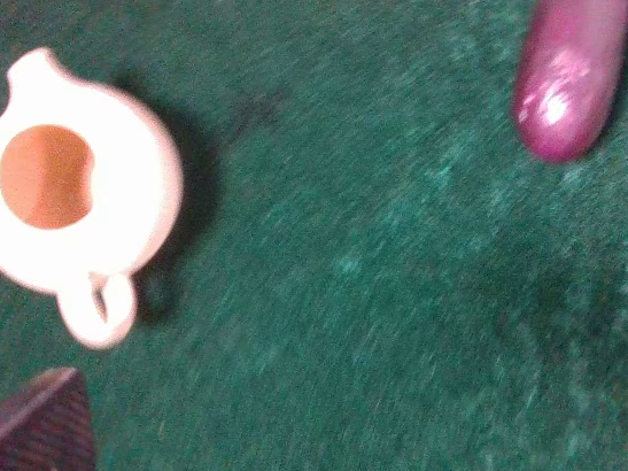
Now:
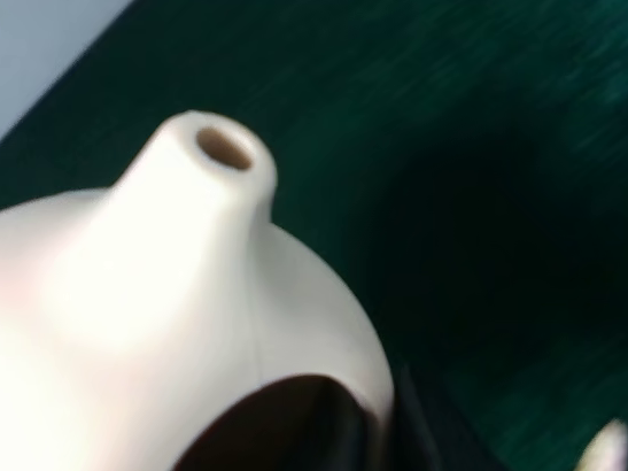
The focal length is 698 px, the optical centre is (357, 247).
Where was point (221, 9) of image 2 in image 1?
out of view
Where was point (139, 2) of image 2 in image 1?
out of view
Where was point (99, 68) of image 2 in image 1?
out of view
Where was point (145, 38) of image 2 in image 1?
out of view
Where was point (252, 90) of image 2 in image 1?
out of view
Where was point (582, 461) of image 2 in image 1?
out of view
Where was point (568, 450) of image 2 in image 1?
out of view
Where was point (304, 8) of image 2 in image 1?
out of view
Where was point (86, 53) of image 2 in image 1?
out of view
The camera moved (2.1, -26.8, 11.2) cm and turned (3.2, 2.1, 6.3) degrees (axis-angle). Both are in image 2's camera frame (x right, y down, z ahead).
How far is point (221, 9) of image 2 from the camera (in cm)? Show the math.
In image 1: out of view, so can't triangulate
Depth by eye ≈ 28.0 cm
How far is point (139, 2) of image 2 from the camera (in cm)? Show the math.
In image 1: out of view, so can't triangulate
Depth by eye ≈ 28.4 cm
